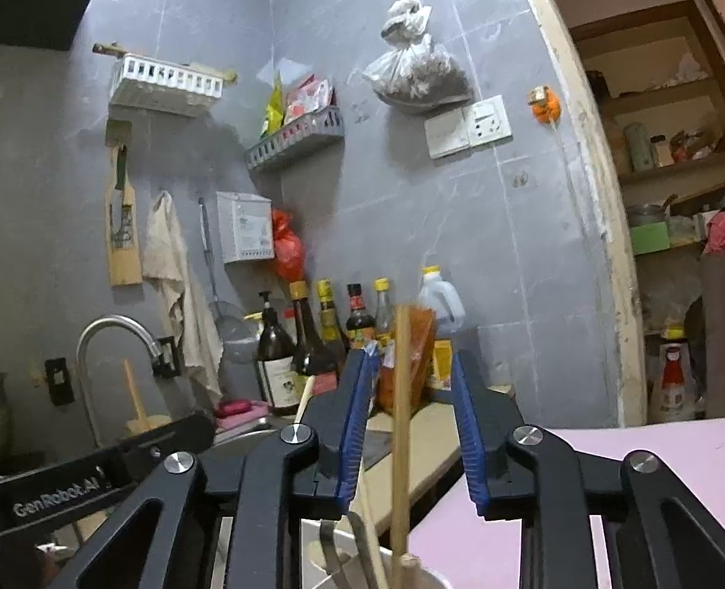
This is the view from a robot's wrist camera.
With the surface at (616, 326) as zero, what's the depth of the surface at (573, 11)? [mm] 820
With the surface at (585, 471) as zero, what's the depth of the surface at (135, 466)? [mm] 49
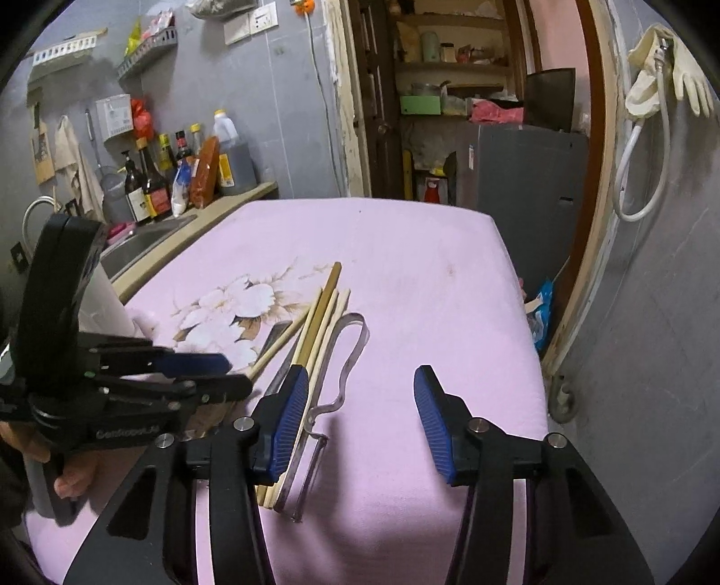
With the surface at (364, 505) as zero, what's the depth of the surface at (379, 290)? [mm] 140
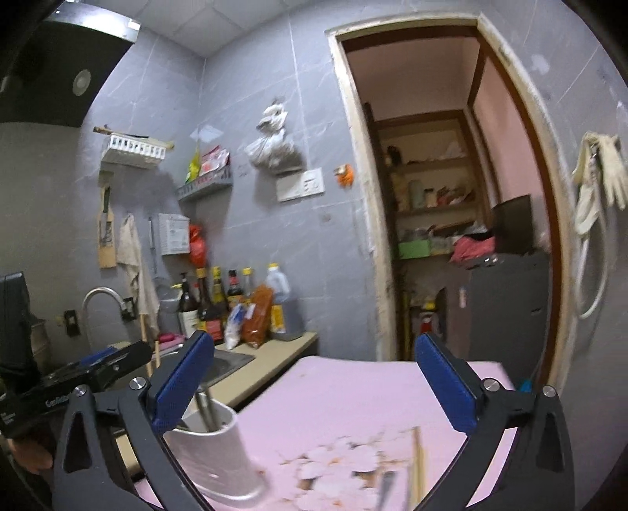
With the surface at (239, 144) as zero, what's the depth of the surface at (390, 179)? [mm] 998
